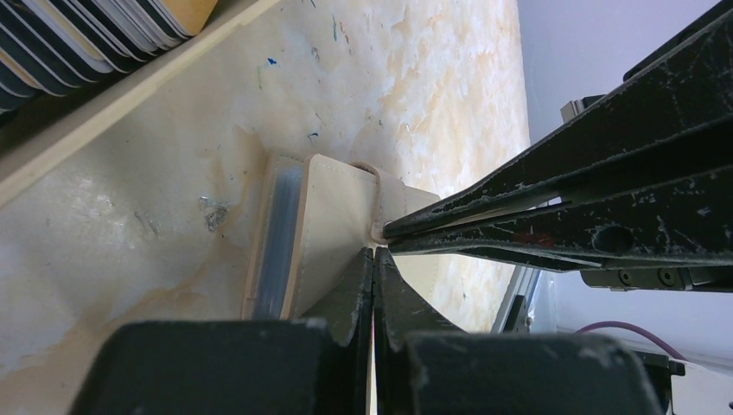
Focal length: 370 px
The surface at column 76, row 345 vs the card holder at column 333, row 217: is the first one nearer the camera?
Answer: yep
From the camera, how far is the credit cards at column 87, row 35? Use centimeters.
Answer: The camera is separated from the credit cards at column 87, row 35 by 7.3 cm.
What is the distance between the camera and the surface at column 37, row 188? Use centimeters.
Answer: The scene depth at the surface at column 37, row 188 is 8.6 cm.
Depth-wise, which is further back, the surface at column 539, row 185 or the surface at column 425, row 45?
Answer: In this photo, of the surface at column 539, row 185 and the surface at column 425, row 45, the more distant one is the surface at column 425, row 45.
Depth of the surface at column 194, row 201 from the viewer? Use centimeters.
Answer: The z-distance from the camera to the surface at column 194, row 201 is 11.8 cm.
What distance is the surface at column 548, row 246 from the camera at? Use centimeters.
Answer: The surface at column 548, row 246 lies at roughly 11.0 cm from the camera.
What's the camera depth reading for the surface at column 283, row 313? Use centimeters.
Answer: From the viewpoint of this photo, the surface at column 283, row 313 is 12.1 cm away.
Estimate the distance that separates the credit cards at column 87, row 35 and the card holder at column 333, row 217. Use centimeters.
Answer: From the credit cards at column 87, row 35 to the card holder at column 333, row 217 it is 8.2 cm.
